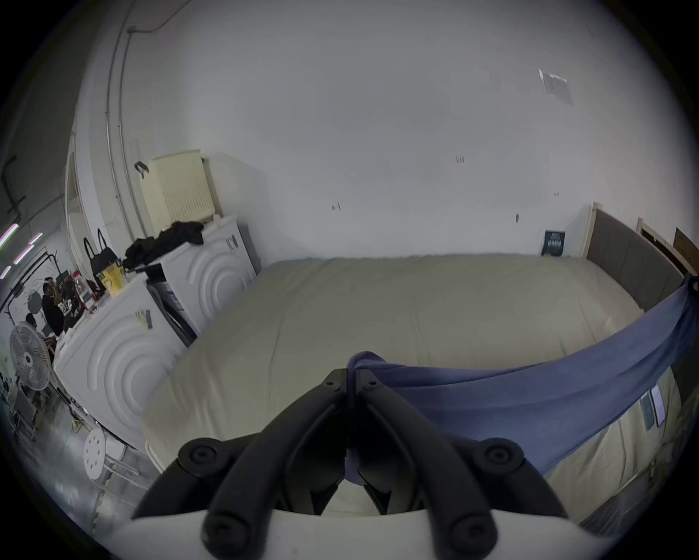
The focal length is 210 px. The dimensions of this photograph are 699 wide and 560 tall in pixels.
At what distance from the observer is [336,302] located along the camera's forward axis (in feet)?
2.551

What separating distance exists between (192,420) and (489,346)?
2.914 ft

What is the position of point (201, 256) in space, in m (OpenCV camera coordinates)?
(-0.728, -0.117, 0.842)

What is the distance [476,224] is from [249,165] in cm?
131.4

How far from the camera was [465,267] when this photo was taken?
83.8 centimetres

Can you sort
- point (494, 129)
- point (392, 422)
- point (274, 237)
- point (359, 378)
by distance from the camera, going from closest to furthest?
point (392, 422) → point (359, 378) → point (494, 129) → point (274, 237)

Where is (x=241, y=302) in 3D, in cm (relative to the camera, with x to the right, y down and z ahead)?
(-50.3, 10.1, 87.6)

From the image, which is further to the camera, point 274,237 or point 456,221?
point 274,237

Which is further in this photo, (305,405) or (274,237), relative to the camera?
(274,237)

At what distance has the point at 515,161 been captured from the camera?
691 millimetres

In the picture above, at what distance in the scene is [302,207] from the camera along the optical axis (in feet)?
3.613

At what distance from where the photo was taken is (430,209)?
37.36 inches

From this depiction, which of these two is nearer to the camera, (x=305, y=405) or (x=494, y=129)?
(x=305, y=405)

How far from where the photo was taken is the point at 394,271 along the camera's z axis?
0.909m

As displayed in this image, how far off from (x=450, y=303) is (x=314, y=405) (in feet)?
2.296

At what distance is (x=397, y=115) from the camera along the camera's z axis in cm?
73.6

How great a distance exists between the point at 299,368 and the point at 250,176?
1.102 metres

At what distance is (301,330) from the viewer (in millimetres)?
679

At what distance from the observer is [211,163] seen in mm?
1029

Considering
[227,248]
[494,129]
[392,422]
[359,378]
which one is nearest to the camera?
[392,422]

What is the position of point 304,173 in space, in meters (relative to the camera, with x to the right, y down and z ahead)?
(-0.240, -0.570, 0.988)

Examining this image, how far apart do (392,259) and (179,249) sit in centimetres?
101.9

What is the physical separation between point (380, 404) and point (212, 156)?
1562mm
